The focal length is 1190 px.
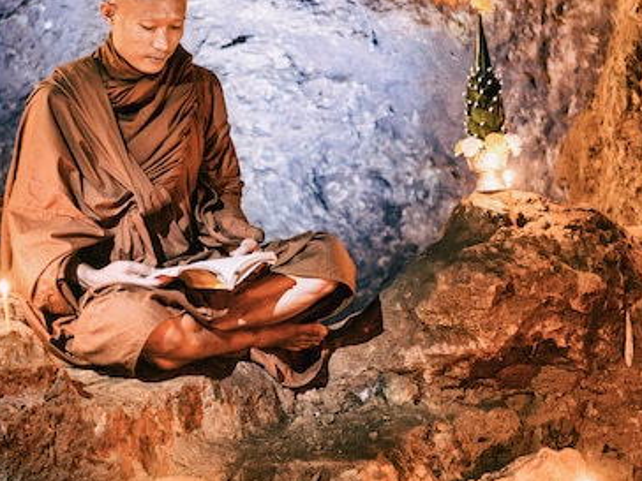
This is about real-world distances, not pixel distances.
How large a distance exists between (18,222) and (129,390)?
0.88 metres

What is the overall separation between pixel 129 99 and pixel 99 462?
66.5 inches

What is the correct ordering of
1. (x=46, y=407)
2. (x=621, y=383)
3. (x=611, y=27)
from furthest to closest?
(x=611, y=27)
(x=621, y=383)
(x=46, y=407)

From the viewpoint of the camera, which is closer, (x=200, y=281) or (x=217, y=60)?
(x=200, y=281)

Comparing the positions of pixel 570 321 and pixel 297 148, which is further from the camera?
pixel 297 148

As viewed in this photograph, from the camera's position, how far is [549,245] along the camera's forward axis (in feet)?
18.7

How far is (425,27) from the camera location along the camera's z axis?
7.86 meters

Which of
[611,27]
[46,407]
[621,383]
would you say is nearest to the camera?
[46,407]

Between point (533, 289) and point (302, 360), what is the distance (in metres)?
1.13

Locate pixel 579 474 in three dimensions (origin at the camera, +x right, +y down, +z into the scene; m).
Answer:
(1.10, 1.00, 5.11)

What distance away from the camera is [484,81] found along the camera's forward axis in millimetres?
6331

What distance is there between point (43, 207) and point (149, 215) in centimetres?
51

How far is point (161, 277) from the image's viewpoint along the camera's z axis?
5.04m

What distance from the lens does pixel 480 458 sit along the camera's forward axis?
5.32 meters

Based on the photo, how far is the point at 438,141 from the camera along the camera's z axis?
790 cm

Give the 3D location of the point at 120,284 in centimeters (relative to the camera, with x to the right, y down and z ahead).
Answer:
(-84, 18, 502)

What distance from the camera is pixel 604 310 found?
5712 mm

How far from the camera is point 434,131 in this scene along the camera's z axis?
7904 mm

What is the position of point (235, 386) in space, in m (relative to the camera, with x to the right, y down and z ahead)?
(-0.38, 0.65, 5.32)

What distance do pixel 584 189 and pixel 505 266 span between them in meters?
2.22

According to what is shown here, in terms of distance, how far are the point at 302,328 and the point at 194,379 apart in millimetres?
588

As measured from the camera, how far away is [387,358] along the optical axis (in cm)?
564

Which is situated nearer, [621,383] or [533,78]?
[621,383]
